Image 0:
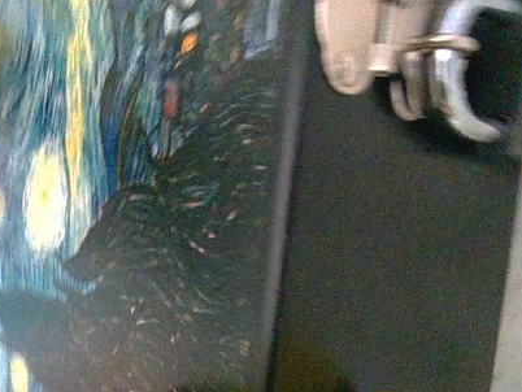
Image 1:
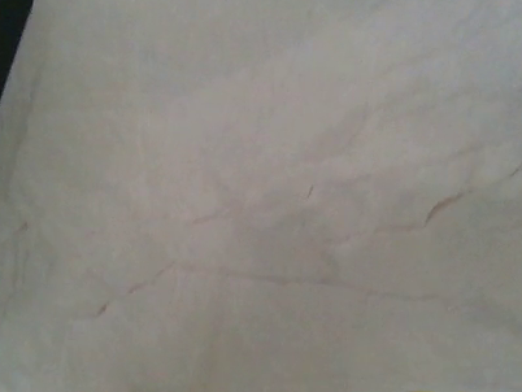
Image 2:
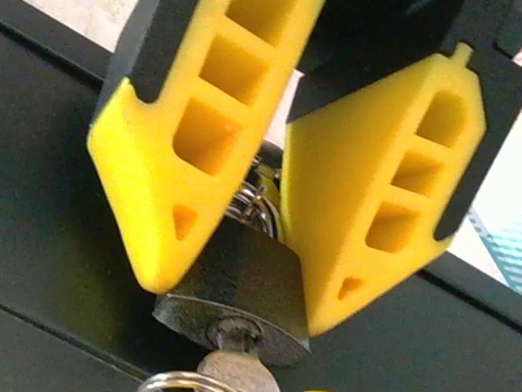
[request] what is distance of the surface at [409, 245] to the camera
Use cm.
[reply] Estimated at 10.9cm.
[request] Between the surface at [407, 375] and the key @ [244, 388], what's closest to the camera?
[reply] Going with the key @ [244, 388].
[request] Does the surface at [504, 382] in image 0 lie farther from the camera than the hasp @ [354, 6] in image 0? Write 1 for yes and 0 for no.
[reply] 1
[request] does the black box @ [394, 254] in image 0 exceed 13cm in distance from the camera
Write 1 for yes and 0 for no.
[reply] 0
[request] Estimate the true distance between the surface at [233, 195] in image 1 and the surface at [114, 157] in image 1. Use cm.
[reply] It comes to 5.3cm.
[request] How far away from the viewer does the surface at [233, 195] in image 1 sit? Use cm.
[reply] Estimated at 16.8cm.
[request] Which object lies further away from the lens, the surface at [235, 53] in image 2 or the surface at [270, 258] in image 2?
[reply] The more distant is the surface at [270, 258] in image 2.
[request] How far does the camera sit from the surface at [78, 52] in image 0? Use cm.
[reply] It's 12.1cm away.
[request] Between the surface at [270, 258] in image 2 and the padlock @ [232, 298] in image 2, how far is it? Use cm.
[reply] They're about 1.7cm apart.
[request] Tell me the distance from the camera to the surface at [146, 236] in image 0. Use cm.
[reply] 9.6cm, roughly.
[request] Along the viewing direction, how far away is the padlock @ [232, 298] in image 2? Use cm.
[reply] Roughly 9.5cm.
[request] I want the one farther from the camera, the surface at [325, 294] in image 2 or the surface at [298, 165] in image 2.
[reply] The surface at [298, 165] in image 2, by depth.
